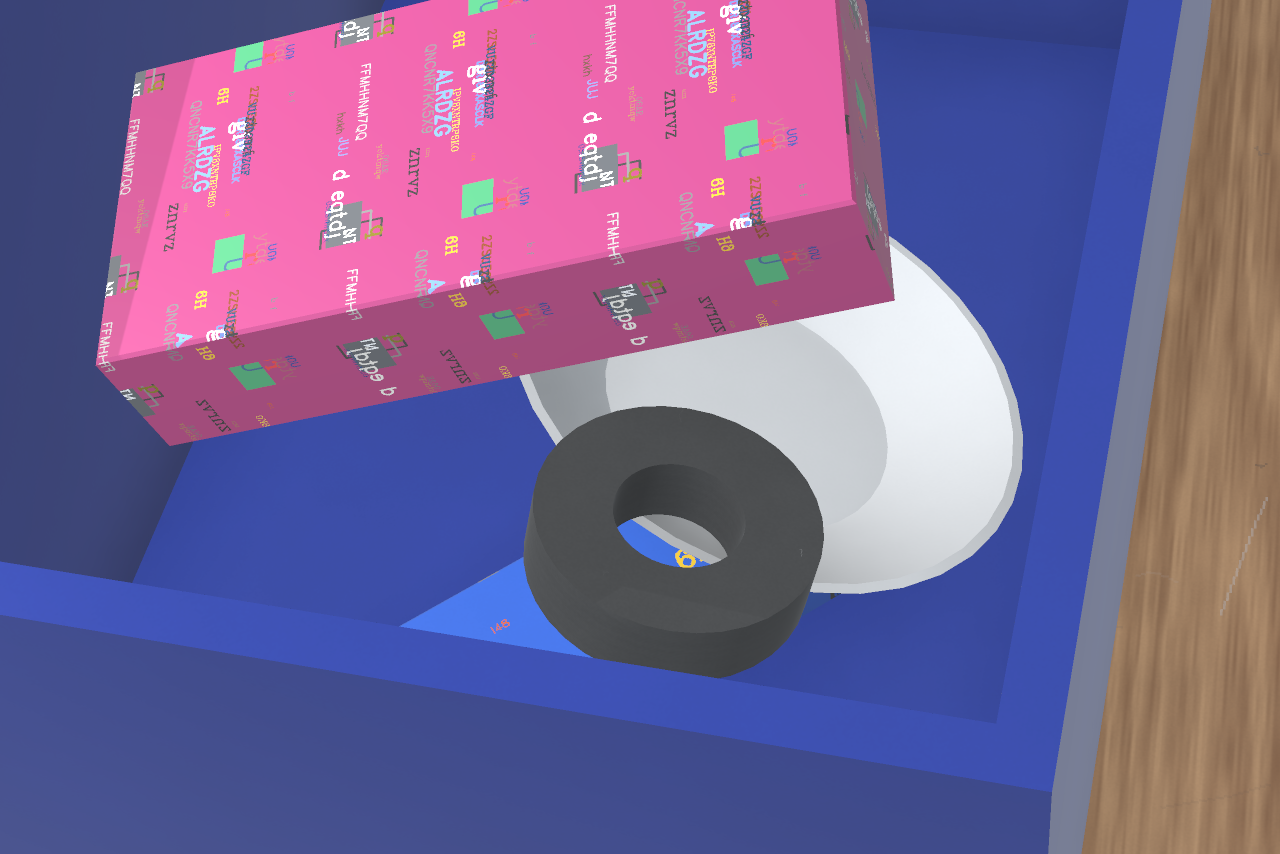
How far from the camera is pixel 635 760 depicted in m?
0.42

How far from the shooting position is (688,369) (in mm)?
642

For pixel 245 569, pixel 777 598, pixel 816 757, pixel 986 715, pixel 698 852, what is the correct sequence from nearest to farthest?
pixel 816 757 < pixel 698 852 < pixel 777 598 < pixel 986 715 < pixel 245 569

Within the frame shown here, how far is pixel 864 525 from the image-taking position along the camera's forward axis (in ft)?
2.04

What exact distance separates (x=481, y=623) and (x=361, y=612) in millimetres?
62

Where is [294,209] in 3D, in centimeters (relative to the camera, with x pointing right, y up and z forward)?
(-7.8, 4.9, 52.3)

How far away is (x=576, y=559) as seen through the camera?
21.13 inches

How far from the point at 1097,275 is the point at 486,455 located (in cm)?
29.8

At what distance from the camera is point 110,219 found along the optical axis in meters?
0.66

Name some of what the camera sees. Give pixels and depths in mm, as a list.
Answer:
- box [485,200]: 506 mm

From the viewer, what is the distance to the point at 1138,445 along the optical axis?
24.63 inches

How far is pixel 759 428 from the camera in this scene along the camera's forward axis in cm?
63.6

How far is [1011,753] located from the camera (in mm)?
393

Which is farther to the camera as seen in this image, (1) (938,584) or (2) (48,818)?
(1) (938,584)

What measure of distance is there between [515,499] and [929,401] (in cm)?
13.2

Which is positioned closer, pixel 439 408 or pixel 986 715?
pixel 986 715

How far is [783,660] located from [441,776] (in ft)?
0.75

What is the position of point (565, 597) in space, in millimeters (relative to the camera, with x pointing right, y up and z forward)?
(-17, -39, 536)
